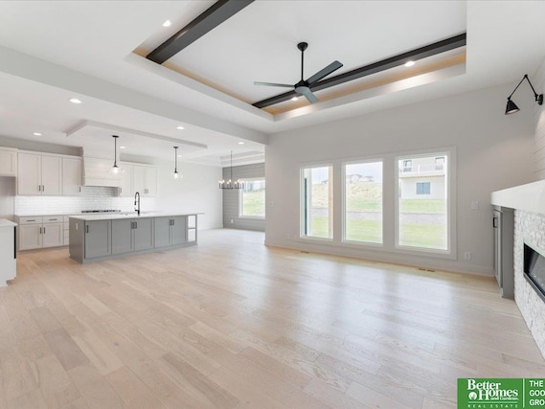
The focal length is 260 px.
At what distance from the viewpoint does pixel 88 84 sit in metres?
3.71

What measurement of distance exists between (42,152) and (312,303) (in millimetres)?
7659

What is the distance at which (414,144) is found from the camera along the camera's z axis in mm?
4949

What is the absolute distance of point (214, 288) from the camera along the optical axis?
11.9ft

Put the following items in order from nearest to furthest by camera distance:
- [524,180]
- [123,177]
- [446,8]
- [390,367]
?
1. [390,367]
2. [446,8]
3. [524,180]
4. [123,177]

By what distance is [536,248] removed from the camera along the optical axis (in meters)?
2.21

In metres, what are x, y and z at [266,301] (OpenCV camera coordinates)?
(-0.07, 1.19, 3.18)

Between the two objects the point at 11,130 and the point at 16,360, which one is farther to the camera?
the point at 11,130

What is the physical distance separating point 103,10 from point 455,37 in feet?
13.4

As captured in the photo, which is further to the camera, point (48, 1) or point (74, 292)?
point (74, 292)

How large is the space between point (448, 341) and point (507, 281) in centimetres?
171

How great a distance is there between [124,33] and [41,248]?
6.22m

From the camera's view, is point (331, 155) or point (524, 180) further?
point (331, 155)

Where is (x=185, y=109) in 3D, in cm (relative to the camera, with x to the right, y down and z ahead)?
(-169, -183, 498)

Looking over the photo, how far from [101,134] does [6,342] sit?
4.73 meters

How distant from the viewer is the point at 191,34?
311cm

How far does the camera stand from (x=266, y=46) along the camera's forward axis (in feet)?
11.6

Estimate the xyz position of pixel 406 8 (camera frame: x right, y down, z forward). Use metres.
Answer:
(1.45, -2.13, 2.83)

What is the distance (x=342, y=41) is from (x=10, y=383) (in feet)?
15.3

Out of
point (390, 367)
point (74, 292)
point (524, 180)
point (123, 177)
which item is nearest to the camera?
point (390, 367)

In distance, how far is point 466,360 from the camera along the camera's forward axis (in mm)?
2026

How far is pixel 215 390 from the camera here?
5.60ft

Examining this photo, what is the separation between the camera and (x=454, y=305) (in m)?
3.10
